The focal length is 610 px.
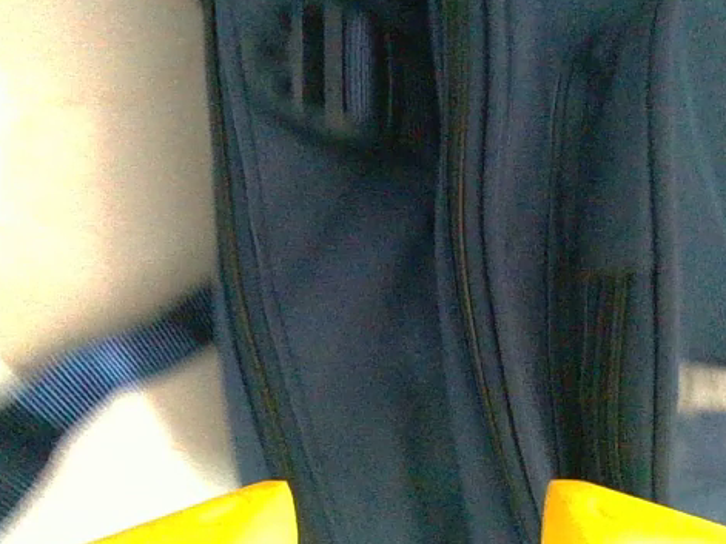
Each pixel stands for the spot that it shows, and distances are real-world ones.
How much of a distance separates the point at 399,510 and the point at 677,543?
0.10 metres

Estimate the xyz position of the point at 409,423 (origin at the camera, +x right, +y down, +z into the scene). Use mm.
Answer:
(12, 39, 155)

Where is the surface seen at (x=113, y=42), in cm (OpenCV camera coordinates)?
(-7.1, -6.5, 17.9)

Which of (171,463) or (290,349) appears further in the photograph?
(171,463)

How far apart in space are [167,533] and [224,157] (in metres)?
0.10

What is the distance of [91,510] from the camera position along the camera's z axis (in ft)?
0.60

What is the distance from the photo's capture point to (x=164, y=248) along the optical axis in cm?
19.1

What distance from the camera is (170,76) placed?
189 millimetres

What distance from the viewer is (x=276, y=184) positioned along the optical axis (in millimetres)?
152

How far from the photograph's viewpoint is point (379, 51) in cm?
16.1

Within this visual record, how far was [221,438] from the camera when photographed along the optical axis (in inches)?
8.11

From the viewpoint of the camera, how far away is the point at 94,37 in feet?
0.58

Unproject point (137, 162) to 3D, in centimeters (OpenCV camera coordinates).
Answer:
(-6.6, -3.2, 18.5)

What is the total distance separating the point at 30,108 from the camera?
16.9cm

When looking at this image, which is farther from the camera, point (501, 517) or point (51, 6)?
point (51, 6)

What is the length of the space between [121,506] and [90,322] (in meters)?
0.06

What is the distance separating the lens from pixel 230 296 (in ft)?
0.49

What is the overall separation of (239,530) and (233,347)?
0.08 metres

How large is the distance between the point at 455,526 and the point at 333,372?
5.1 cm
